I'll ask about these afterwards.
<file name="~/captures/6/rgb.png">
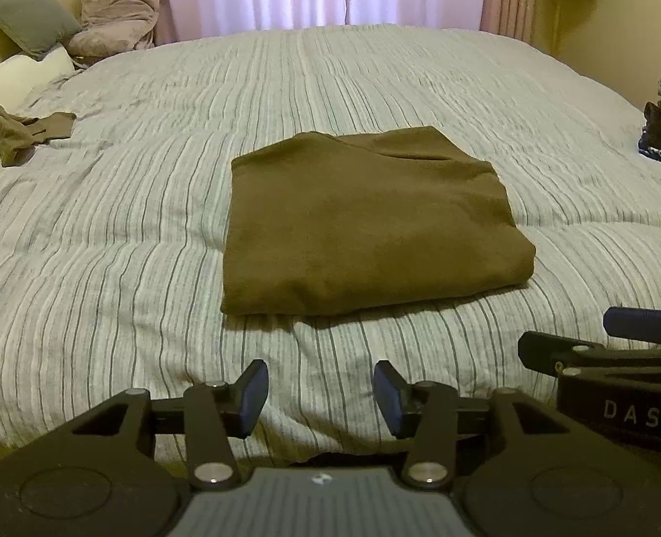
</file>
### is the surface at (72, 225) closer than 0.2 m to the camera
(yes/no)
no

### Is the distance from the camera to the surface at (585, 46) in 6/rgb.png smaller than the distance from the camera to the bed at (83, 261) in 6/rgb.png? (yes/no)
no

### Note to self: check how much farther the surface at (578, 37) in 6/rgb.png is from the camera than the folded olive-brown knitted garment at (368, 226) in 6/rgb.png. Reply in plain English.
The surface at (578, 37) in 6/rgb.png is farther by 0.937 m.

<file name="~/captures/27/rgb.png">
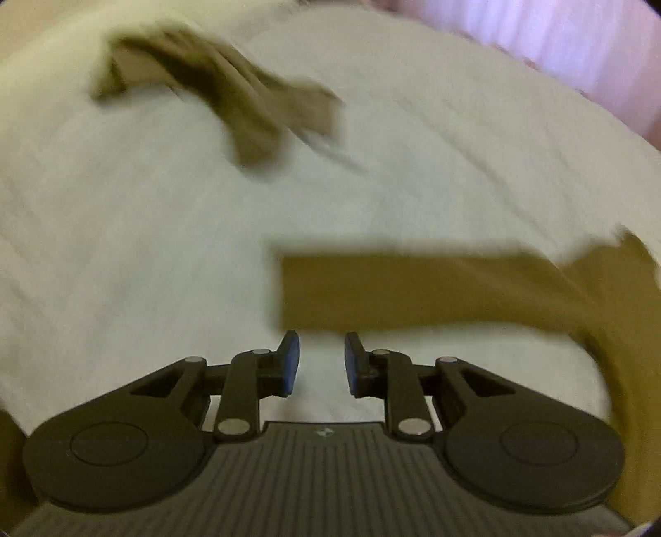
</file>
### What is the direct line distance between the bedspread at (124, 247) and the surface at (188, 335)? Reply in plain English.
My estimate is 0.105 m.

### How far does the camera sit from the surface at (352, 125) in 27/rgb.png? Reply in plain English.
About 0.448 m from the camera.

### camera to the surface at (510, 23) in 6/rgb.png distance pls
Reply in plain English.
I'd estimate 1.247 m.

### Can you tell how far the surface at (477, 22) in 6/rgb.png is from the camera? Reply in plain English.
Roughly 1.258 m.

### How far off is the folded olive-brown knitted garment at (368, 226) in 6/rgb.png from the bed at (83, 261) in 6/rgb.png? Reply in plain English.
I get 0.259 m.

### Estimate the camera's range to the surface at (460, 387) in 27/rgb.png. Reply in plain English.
Maybe 0.074 m.

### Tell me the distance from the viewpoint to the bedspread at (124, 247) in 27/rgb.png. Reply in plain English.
I'd say 0.241 m.

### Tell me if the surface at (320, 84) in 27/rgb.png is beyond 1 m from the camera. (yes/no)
no

